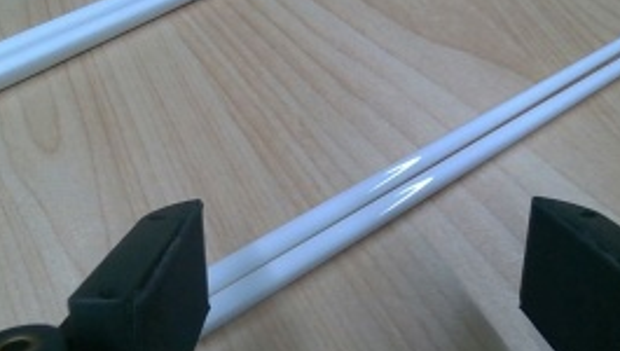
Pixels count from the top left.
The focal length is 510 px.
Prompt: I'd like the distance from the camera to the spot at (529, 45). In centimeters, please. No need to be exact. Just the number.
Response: 15

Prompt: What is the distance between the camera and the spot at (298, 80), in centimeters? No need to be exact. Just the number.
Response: 15

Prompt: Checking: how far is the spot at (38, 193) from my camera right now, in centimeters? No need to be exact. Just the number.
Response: 14

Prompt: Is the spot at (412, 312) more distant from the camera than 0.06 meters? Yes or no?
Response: Yes.

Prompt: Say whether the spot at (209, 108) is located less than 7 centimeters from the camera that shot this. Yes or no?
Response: No.

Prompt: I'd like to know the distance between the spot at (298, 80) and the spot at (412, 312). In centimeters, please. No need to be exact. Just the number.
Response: 7

